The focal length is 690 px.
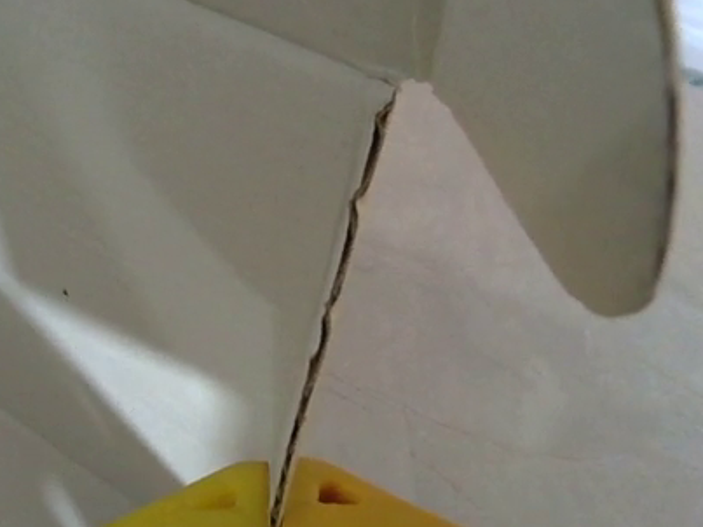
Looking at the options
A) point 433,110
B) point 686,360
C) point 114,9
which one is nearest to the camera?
point 114,9

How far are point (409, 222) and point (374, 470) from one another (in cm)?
12.2

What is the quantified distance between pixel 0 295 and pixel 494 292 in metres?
0.200

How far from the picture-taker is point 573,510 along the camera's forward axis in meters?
0.233

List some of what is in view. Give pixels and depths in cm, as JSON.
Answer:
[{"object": "white wall", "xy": [61, 175], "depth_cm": 10.5}]

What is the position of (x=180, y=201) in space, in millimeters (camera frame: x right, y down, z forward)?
(-24, -9, 92)

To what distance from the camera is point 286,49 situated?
6.9cm

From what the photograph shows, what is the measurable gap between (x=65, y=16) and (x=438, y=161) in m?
0.278

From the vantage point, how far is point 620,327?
293 mm

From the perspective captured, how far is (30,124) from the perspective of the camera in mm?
101

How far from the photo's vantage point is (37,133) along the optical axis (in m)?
0.101

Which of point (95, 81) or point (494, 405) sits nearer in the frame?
point (95, 81)

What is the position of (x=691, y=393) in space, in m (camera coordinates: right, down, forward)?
(0.127, 0.049, 0.276)

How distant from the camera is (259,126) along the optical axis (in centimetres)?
7.7

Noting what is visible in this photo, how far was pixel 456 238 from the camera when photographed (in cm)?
31.2

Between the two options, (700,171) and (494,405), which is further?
(700,171)

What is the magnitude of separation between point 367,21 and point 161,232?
0.165ft

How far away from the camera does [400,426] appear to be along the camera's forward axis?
0.242 m
